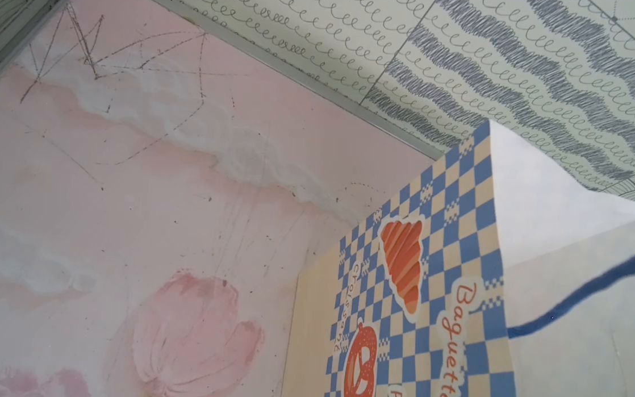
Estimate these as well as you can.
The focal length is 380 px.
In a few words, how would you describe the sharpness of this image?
Slightly soft and hazy
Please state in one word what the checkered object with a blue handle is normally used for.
Carrying
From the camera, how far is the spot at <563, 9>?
16.0 inches
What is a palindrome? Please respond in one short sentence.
A palindrome is a word or phrase that reads the same forwards and backwards.
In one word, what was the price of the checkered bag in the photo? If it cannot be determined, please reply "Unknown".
Unknown
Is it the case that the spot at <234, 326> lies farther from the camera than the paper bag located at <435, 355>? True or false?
true
